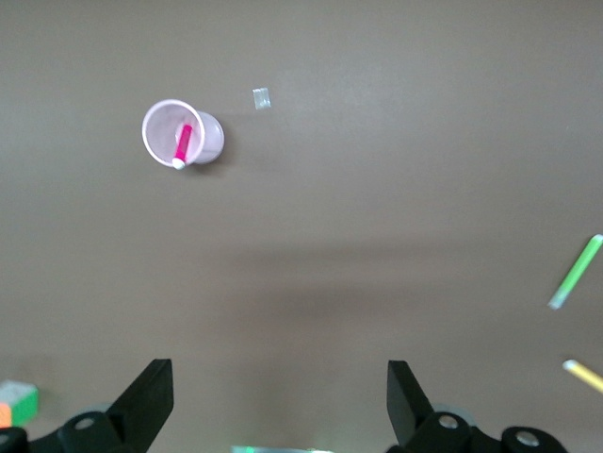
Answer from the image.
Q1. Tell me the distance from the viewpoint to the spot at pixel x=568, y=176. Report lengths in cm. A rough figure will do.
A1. about 56 centimeters

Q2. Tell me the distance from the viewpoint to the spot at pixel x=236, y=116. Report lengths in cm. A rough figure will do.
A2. about 59 centimeters

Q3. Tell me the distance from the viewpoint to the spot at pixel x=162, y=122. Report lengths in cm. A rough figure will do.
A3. about 54 centimeters

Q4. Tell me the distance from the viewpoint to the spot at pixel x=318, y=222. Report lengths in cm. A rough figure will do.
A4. about 61 centimeters

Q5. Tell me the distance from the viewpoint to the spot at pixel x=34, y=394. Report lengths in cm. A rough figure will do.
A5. about 72 centimeters

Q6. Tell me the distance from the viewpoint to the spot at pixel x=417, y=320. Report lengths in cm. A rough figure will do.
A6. about 62 centimeters

